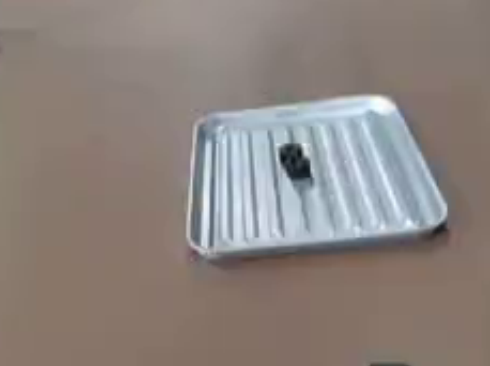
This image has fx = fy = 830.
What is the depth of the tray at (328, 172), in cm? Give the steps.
Physical size ≈ 20.1 cm
Edge pixels: (190, 187), (427, 166)
Size in pixels = √((427 − 190)² + (187 − 166)²) = 238 px
Distance from the camera = focal length × physical size ÷ size in pixels = 830 × 20.1 ÷ 238 = 70.1 cm
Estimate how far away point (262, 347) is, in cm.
52.4
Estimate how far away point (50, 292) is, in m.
0.621
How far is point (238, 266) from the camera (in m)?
0.612
